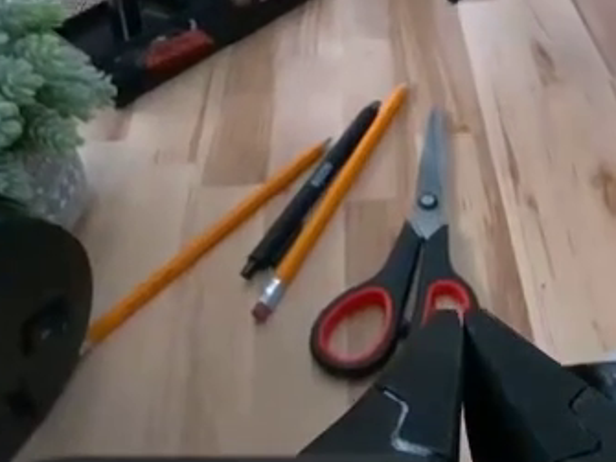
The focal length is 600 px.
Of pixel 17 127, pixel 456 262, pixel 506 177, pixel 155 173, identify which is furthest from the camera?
pixel 155 173

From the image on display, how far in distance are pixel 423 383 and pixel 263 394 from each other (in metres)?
0.211

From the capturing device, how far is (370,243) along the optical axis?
315 mm

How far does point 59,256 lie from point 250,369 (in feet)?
0.307

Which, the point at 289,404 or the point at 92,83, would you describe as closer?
the point at 289,404

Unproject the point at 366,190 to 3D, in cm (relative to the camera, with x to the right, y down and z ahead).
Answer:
(3.4, -2.3, 33.8)

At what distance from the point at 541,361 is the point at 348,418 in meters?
0.029

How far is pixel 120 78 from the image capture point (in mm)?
408

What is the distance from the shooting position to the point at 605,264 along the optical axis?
283 mm

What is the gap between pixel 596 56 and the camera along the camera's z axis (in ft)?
1.258

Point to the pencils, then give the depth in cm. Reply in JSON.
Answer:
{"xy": [326, 205], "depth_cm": 32.9}

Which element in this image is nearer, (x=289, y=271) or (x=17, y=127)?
(x=17, y=127)

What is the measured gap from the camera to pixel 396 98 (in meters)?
0.374

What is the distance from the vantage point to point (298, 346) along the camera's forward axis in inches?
11.20

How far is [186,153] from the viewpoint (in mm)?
378

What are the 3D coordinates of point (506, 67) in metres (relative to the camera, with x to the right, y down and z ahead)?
(0.135, -0.112, 0.389)

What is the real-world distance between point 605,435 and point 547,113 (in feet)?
1.103

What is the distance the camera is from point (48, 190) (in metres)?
0.311

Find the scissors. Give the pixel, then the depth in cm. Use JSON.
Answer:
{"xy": [396, 278], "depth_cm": 29.3}
